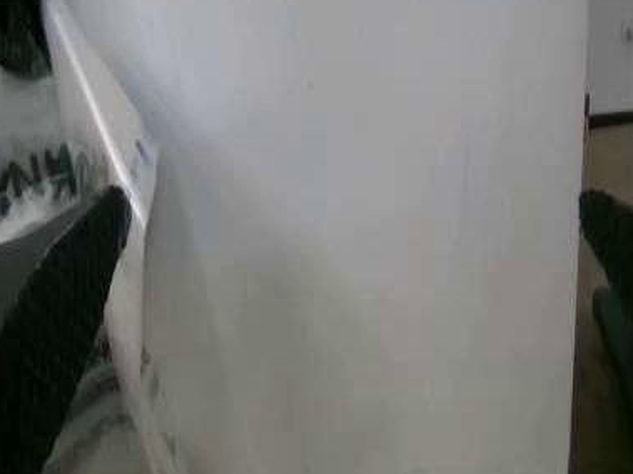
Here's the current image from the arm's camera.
Query: I'm wondering how far the spot at pixel x=142, y=184 is from the spot at pixel x=541, y=339. Use cm. Tell me briefly.
Result: About 42 cm apart.
Query: how far away is the spot at pixel x=541, y=339 from the camera in this shot
Use cm. Tell me briefly.
Result: 57 cm or so.
Query: For this image, determine the depth of the spot at pixel x=42, y=139. Use cm. Answer in a sentence.
Result: The camera is 46 cm from the spot at pixel x=42, y=139.
Query: Of the spot at pixel x=510, y=30 and the spot at pixel x=142, y=184, which sits deeper in the scene? Tell me briefly.
Result: Looks like the spot at pixel x=510, y=30.
Query: The spot at pixel x=505, y=252 to the spot at pixel x=381, y=39, how far (cm)? Answer in a sentence.
Result: The distance is about 20 cm.
Query: The spot at pixel x=381, y=39: more than 90 cm from the lens or not? True or false?
Result: False.
